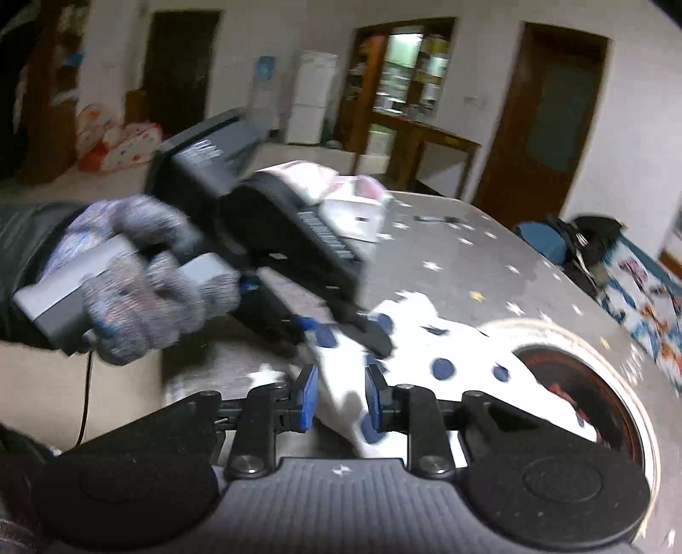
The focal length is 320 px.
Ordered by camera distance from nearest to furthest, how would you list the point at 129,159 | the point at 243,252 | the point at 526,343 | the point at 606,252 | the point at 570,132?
1. the point at 243,252
2. the point at 526,343
3. the point at 606,252
4. the point at 570,132
5. the point at 129,159

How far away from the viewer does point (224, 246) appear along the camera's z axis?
0.537ft

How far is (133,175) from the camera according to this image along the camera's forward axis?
90.41 inches

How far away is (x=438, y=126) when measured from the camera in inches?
107.83

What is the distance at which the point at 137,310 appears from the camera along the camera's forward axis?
4.70 inches

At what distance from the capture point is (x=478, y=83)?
220.1 cm

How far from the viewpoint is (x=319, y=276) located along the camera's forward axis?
0.168 m

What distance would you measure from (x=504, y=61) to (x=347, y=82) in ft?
9.518

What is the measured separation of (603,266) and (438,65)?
2.762m

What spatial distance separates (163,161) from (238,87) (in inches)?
187.99

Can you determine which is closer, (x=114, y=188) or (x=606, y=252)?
(x=606, y=252)

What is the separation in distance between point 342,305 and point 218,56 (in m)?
4.853

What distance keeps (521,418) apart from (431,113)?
3.346 metres

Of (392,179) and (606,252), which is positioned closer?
(606,252)

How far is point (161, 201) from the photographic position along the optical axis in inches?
6.07

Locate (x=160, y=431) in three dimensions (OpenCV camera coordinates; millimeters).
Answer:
(-44, 33, 63)

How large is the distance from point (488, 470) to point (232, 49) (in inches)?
196.12

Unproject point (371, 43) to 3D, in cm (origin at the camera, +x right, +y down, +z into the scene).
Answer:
(44.6, -365.7, 351.3)

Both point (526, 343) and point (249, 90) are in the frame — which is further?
point (249, 90)

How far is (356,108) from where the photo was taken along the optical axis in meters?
4.045

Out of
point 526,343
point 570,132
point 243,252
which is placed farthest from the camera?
point 570,132

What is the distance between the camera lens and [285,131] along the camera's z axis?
13.218ft

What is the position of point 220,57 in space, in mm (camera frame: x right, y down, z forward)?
(-1686, -3332, 3270)
